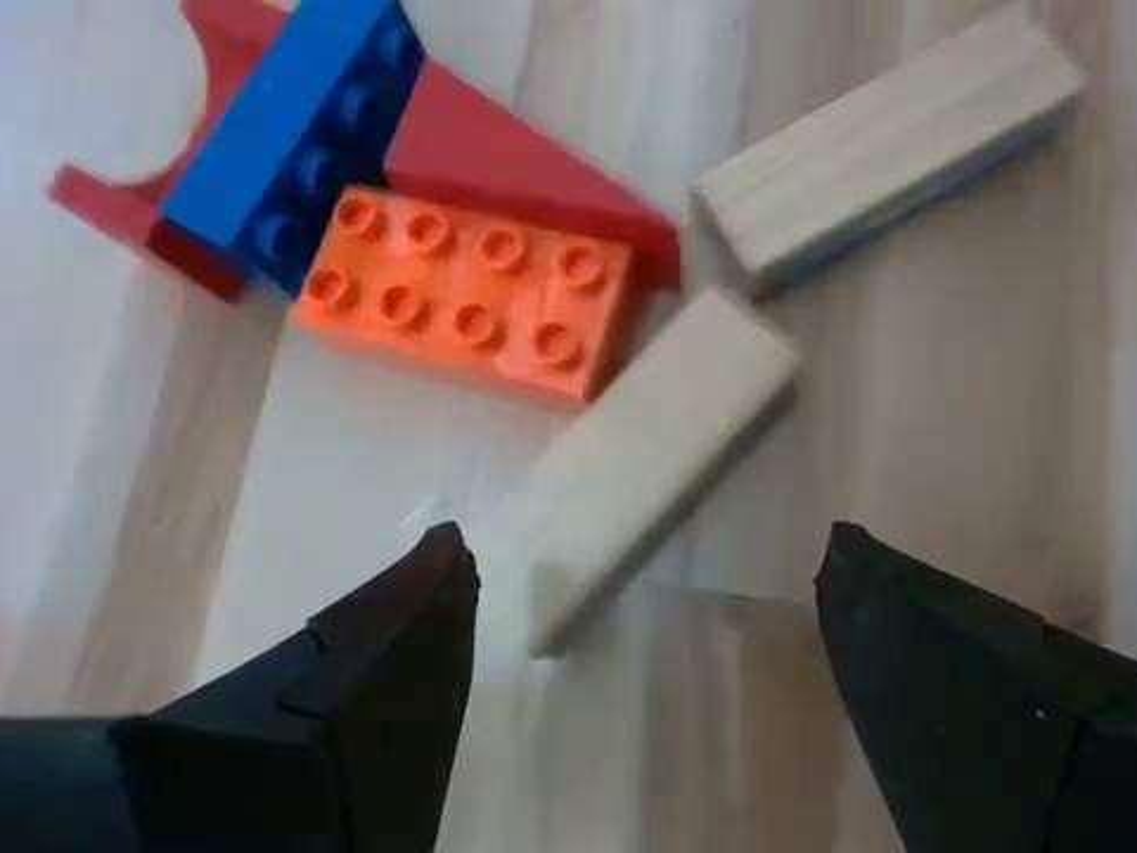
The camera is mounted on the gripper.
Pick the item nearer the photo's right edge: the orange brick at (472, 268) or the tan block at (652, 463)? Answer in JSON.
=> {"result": "the tan block"}
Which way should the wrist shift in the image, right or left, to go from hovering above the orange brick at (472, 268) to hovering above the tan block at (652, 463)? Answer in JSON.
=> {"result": "right"}
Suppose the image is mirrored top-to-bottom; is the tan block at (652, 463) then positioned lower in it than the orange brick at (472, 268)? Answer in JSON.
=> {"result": "no"}
